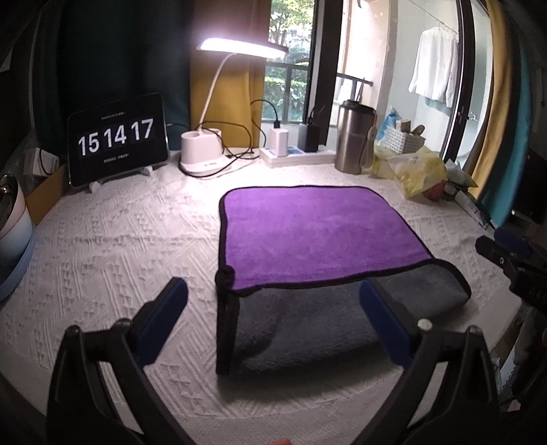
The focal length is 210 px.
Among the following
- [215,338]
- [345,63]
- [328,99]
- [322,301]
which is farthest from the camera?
[345,63]

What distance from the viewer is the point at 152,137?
383 mm

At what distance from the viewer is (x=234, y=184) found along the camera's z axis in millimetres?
375

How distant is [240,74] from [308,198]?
0.297m

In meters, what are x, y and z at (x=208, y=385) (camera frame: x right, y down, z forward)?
(-0.050, 0.129, 0.121)

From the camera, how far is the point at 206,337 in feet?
0.513

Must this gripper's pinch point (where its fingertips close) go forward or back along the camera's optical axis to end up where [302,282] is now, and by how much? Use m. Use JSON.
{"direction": "forward", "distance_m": 0.072}

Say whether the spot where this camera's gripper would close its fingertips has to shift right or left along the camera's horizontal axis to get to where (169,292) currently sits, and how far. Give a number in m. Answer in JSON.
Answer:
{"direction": "left", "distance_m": 0.049}

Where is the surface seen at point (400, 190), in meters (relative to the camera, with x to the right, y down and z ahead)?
(0.286, -0.068, 0.400)

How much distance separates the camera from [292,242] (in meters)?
0.257

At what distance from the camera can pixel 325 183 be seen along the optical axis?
0.409 meters

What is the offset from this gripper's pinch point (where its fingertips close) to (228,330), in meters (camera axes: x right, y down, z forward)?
(-0.032, 0.048, 0.011)

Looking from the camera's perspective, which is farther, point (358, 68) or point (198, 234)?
point (358, 68)

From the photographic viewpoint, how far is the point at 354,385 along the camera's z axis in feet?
0.408

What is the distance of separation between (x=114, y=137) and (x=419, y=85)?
212.1 centimetres

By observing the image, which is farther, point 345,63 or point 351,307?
point 345,63

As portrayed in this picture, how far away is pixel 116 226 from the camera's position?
0.821ft

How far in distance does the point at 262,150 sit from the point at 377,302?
17.25 inches

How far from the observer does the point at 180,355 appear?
13.8 cm

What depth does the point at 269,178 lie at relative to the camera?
1.326ft

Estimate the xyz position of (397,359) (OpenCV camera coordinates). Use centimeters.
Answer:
(5.3, 5.8, 6.2)

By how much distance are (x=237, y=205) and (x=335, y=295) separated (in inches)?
7.71

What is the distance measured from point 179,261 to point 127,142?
328 mm

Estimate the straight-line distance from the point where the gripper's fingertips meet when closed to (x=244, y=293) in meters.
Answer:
0.066

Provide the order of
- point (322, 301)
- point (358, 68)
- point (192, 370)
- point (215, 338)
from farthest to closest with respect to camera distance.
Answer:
point (358, 68)
point (322, 301)
point (215, 338)
point (192, 370)

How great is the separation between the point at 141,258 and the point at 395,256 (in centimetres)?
32.3

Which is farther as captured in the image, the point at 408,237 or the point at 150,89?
the point at 150,89
